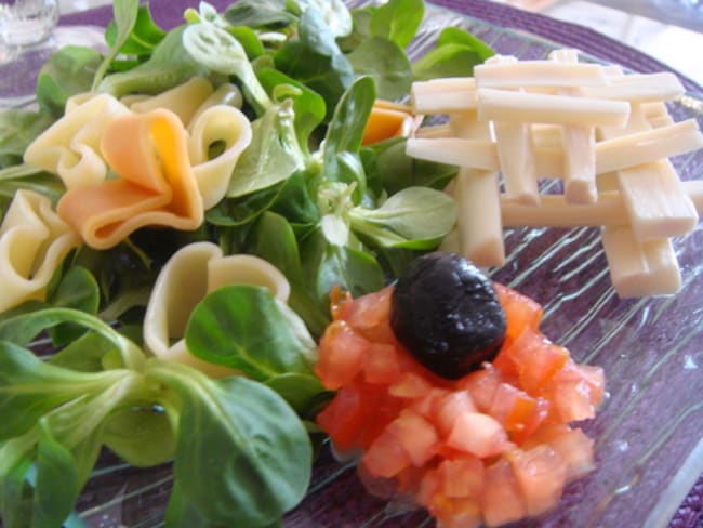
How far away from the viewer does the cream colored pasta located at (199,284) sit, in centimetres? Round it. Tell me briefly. Around 24cm.
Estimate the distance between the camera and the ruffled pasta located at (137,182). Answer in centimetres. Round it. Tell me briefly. It's about 24cm away.
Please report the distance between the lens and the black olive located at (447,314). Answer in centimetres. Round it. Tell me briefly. Close to 21cm.
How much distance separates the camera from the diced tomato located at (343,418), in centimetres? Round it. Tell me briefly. Estimated at 21cm.
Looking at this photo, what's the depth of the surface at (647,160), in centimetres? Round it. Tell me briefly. Roughly 25cm from the viewpoint.
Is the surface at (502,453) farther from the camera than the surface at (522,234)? No
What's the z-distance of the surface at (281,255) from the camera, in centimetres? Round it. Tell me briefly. Approximately 23cm.
